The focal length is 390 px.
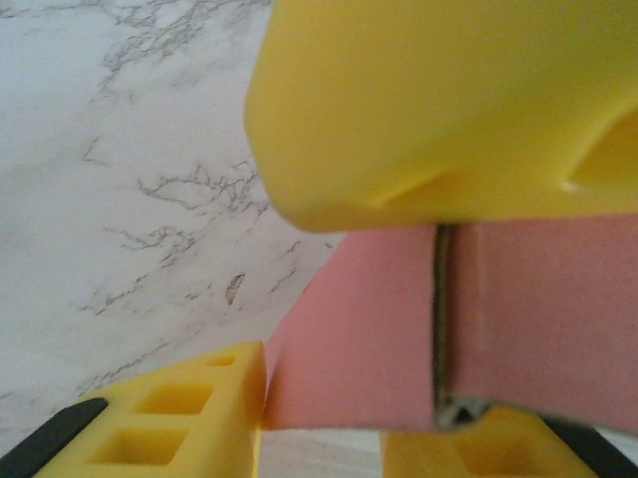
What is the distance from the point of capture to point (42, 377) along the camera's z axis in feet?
0.410

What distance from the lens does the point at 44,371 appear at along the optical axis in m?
0.126

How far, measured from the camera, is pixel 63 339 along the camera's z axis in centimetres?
13.2

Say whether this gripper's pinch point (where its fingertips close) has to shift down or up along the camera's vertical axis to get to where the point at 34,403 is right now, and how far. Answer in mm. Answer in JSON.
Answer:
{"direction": "down", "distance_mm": 23}

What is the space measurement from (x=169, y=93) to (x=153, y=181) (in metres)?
0.058

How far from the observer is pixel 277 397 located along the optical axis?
0.291ft

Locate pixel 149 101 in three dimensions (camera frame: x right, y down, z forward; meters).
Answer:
(-0.085, -0.069, 0.195)

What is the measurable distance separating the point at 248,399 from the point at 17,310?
0.106 metres

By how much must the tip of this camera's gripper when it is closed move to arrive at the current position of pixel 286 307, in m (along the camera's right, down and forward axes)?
(-0.014, -0.001, 0.066)

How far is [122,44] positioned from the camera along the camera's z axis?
0.684ft

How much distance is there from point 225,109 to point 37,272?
11.8cm

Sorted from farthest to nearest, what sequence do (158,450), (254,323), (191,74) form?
(191,74), (254,323), (158,450)

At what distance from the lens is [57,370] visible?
127mm

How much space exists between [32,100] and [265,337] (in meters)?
0.151

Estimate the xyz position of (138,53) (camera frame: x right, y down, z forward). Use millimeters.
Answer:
(-97, -100, 209)

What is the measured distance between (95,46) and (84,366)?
16.6 centimetres

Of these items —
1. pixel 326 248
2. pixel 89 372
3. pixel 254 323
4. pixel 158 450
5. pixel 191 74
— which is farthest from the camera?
pixel 191 74

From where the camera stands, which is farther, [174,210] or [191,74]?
[191,74]

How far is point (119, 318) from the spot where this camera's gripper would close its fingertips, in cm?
8.6

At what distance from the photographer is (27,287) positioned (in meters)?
0.137

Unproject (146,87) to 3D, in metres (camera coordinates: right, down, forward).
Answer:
(-0.088, -0.077, 0.199)

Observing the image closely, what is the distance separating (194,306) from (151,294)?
17 millimetres

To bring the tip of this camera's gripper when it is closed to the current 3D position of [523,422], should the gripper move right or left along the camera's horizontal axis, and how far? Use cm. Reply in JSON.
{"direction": "right", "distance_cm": 3.0}

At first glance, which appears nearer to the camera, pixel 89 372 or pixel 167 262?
pixel 89 372

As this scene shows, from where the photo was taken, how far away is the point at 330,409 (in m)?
0.071

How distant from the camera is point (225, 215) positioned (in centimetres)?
17.5

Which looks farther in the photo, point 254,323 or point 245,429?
point 254,323
